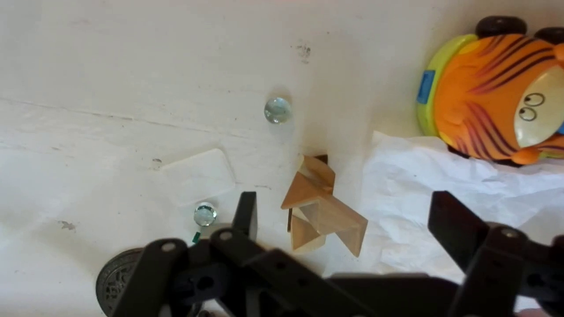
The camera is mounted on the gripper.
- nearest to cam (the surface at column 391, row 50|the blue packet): can't see any blue packet
- real distance the surface at column 38, row 211 to the surface at column 337, row 94: 25.8 cm
- lens-to-surface at column 132, row 258 distance: 27.6 cm
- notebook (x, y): not in the image
- orange striped toy car position in the image: column 489, row 101
